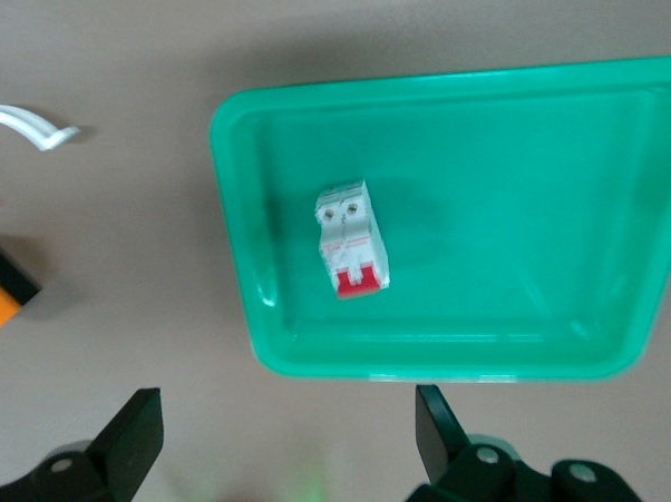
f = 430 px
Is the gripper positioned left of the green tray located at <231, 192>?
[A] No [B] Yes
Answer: A
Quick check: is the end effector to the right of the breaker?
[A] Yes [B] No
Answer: B
